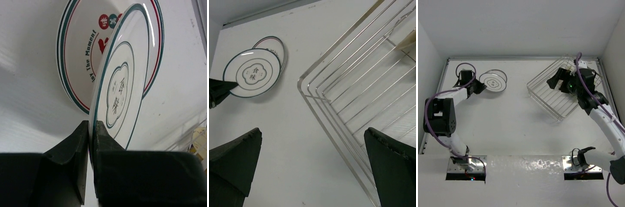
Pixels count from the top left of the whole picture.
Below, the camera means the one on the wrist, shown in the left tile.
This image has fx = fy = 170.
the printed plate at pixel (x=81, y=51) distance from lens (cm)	18.4
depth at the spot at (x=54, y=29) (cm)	17.1
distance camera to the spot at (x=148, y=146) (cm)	37.9
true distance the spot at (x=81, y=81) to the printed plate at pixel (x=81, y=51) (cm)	3.3
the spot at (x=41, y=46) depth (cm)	16.7
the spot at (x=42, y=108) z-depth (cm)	18.7
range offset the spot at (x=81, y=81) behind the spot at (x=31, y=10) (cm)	4.3
